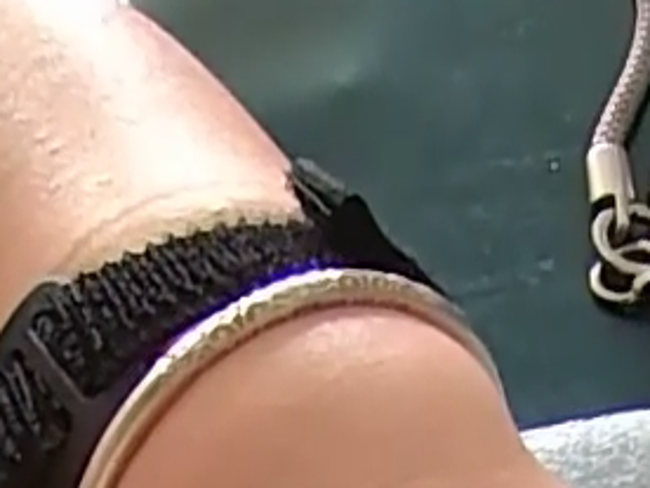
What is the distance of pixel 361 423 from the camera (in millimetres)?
150

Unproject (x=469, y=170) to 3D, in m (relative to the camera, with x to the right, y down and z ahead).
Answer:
(0.036, -0.018, 0.326)

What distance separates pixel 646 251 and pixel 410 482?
6.13 inches

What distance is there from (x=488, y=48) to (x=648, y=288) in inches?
3.95

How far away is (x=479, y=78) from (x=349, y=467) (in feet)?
0.709

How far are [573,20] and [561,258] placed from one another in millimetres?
83

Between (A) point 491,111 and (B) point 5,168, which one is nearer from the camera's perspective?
(B) point 5,168

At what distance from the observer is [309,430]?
5.87 inches

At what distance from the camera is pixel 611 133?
313 millimetres

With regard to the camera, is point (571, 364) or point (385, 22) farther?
point (385, 22)

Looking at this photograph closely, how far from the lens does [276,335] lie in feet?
0.524

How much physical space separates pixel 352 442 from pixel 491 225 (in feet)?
0.550

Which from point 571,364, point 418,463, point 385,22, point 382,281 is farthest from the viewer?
point 385,22

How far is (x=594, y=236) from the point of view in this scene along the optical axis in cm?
29.2

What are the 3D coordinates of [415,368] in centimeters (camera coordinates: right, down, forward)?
(1.1, 1.5, 15.9)

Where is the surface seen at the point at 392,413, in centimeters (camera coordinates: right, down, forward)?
(0.8, 1.9, 15.1)

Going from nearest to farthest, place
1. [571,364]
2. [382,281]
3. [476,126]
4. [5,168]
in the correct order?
[382,281] < [5,168] < [571,364] < [476,126]

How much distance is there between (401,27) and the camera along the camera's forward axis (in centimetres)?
37.5

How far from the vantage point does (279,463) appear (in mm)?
147

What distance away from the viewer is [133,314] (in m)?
0.168

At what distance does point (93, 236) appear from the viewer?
0.627 ft
